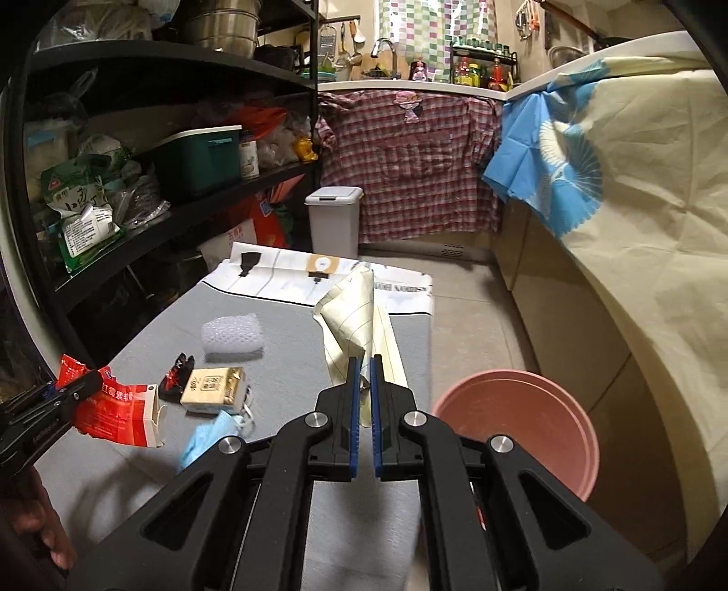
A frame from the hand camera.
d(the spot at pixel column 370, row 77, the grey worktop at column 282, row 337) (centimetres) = 150.1
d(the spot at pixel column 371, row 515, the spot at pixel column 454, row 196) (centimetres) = 116.2
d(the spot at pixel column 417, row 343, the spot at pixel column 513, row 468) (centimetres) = 31.1
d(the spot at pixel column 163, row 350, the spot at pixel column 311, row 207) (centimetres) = 81.8
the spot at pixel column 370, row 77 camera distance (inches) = 46.6
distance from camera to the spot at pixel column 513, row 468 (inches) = 2.1
